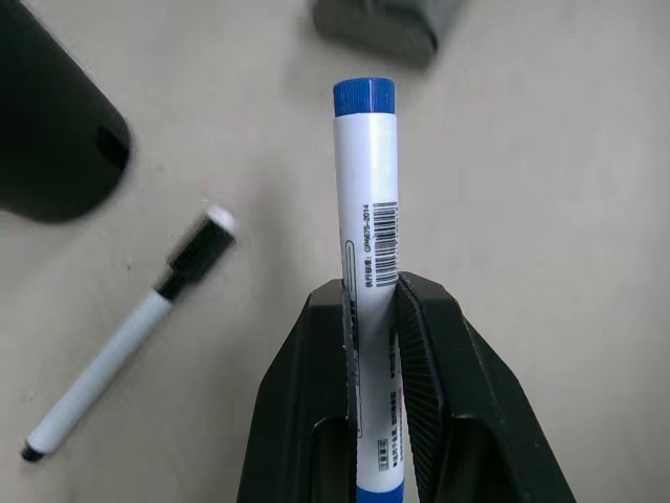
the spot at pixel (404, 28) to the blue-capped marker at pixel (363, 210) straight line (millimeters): 111
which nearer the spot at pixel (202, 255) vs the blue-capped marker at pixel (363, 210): blue-capped marker at pixel (363, 210)
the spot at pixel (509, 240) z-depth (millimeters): 155
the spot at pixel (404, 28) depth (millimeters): 162
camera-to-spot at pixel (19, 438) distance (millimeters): 155
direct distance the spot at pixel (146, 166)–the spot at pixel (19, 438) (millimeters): 119
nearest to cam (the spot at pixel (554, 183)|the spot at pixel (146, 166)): spot at pixel (554, 183)
